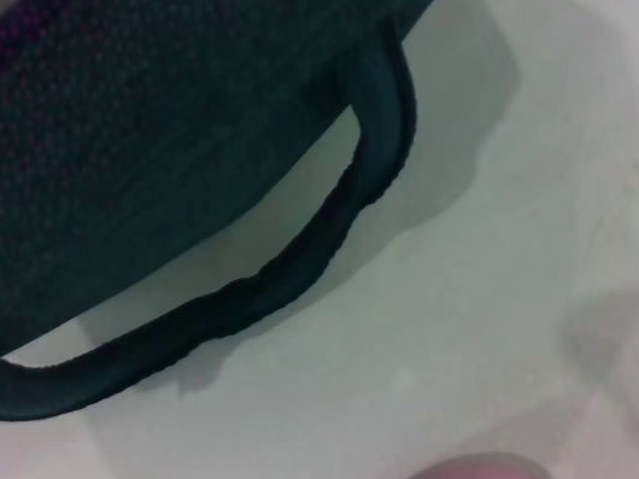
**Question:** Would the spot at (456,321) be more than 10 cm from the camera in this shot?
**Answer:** Yes

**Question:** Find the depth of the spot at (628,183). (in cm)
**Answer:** Roughly 24.3 cm

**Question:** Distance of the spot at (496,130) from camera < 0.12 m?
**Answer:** No

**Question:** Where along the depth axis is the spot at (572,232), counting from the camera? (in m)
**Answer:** Roughly 0.244 m

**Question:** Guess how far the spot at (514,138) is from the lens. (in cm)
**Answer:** Roughly 24.7 cm

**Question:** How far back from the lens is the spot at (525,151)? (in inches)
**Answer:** Roughly 9.7 in

